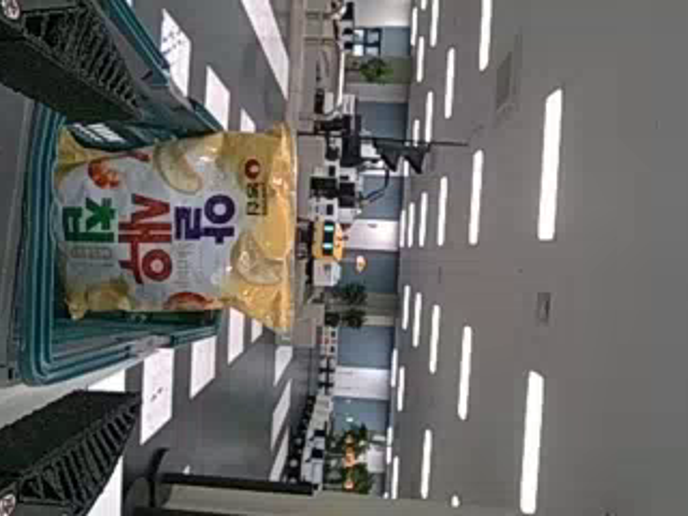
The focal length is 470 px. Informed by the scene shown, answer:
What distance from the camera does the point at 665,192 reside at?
103.03 inches

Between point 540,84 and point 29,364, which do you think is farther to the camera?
point 540,84

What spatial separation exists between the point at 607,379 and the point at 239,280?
3.261 m

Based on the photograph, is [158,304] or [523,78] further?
[523,78]

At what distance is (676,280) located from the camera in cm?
249.3

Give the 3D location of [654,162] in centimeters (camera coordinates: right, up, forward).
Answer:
(175.8, 54.5, 273.2)

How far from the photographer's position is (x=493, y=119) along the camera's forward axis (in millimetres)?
5949

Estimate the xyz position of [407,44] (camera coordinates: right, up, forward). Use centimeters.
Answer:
(171.2, 585.6, 1278.9)

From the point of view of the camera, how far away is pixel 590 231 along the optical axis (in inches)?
133.68

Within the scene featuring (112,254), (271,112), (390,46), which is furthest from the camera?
(390,46)

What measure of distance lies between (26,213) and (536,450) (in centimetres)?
452.0

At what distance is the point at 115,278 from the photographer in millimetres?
402

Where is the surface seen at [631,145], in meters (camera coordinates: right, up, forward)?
(1.777, 0.703, 2.983)

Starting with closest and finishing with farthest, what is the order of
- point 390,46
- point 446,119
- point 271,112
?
point 271,112 < point 446,119 < point 390,46

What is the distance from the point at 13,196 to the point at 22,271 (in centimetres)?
3.2

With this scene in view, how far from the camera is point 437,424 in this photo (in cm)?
793.2

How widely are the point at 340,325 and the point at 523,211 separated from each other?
30.778ft

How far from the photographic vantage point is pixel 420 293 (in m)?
10.701

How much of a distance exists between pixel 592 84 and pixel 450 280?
4.670 metres

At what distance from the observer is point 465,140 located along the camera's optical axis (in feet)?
24.035

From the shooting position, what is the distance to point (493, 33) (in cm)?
621.7

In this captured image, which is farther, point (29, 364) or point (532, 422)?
point (532, 422)

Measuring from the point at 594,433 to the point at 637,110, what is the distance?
6.805 feet
